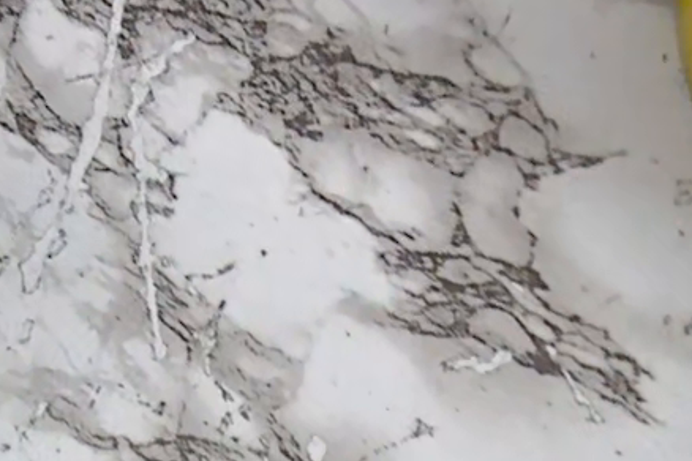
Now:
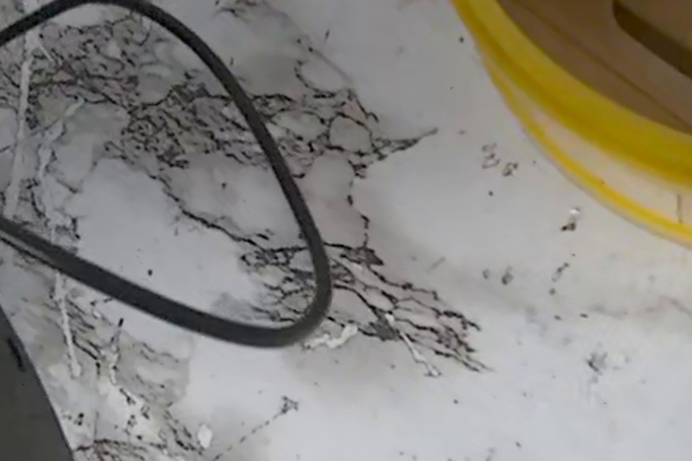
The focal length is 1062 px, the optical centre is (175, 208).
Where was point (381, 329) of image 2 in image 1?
[539, 360]
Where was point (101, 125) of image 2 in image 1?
[215, 71]
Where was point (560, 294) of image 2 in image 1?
out of view
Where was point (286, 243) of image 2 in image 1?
[435, 248]
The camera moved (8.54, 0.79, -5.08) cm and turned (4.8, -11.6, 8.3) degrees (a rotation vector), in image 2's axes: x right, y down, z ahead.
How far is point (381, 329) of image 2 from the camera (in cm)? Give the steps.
In image 1: (539, 360)
Lens distortion: small, but non-square pixels can throw off triangulation
Depth ≈ 27.4 cm
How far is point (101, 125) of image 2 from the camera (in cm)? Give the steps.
In image 1: (215, 71)
Lens distortion: small, but non-square pixels can throw off triangulation
Depth ≈ 32.3 cm
